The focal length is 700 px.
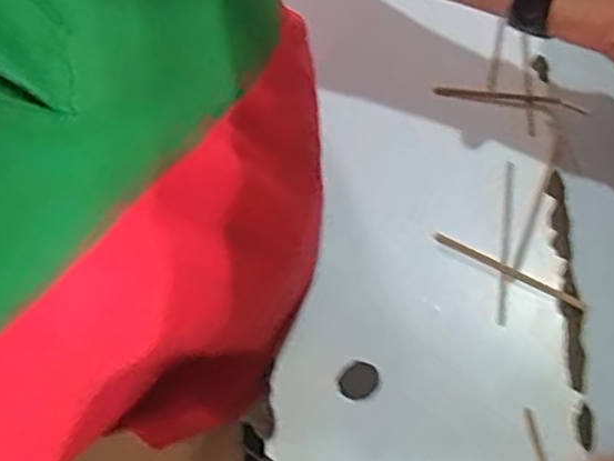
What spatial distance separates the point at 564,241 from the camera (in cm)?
43.1

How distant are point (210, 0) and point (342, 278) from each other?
19.7cm

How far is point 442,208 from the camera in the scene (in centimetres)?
45.0

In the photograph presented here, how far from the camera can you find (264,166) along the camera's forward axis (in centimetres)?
33.7

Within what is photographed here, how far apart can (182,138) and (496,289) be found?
0.234m

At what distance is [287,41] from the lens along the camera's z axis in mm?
378

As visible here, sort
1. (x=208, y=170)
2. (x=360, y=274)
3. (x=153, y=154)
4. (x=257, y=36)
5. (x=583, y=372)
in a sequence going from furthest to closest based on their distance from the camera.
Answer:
(x=360, y=274)
(x=583, y=372)
(x=257, y=36)
(x=208, y=170)
(x=153, y=154)

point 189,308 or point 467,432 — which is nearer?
point 189,308

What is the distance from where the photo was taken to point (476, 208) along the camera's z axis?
44.6 cm

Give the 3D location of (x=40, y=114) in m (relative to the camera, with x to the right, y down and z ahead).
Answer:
(-0.073, -0.033, 0.222)

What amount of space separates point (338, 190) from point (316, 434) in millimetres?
154

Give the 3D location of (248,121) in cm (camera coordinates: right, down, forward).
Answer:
(-2.4, -4.9, 33.1)

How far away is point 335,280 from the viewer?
17.93 inches

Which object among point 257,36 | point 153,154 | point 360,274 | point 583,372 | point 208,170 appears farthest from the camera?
point 360,274

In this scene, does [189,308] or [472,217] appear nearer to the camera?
[189,308]

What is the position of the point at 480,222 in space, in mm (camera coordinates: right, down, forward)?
(113, -5, 444)

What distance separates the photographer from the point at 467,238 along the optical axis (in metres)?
0.444

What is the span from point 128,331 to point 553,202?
0.290 metres

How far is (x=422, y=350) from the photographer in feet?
1.439

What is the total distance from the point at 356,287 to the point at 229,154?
0.167m

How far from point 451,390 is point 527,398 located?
48mm

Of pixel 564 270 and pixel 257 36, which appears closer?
pixel 257 36

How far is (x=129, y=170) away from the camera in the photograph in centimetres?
26.1
